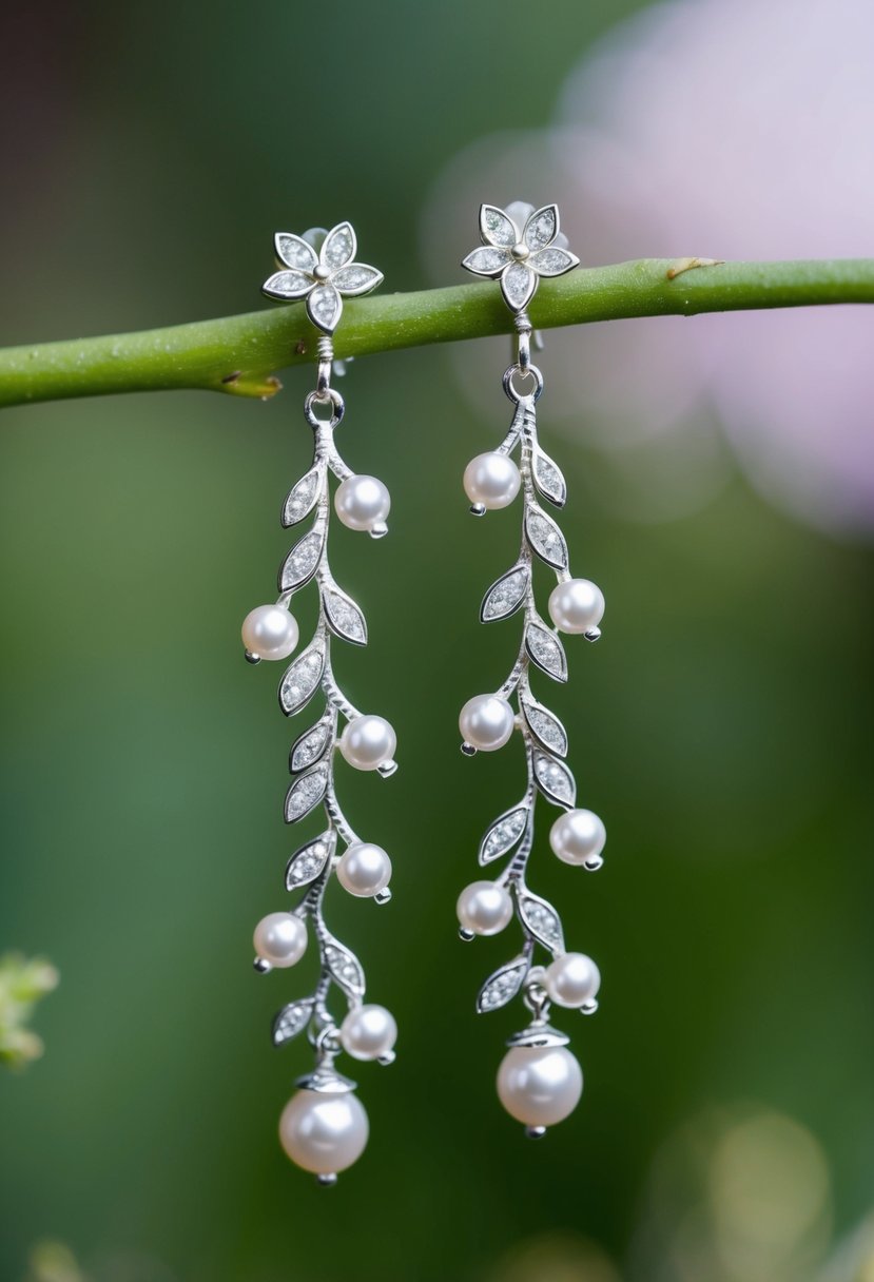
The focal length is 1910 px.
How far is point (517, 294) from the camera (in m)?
0.126
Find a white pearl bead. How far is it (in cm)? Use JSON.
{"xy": [323, 1131], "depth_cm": 13.5}
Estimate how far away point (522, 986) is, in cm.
13.9
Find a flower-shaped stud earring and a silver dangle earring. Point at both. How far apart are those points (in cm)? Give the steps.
Flower-shaped stud earring: pixel (321, 272), depth ≈ 12.8 cm
Silver dangle earring: pixel (311, 754), depth ≈ 13.5 cm
Difference across the image ≈ 3.3 cm
Depth difference = 13.5 - 12.8 = 0.7 cm
Total distance = sqrt(difference across the image^2 + depth difference^2) = sqrt(3.3^2 + 0.7^2) = 3.4 cm
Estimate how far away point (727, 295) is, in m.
0.120
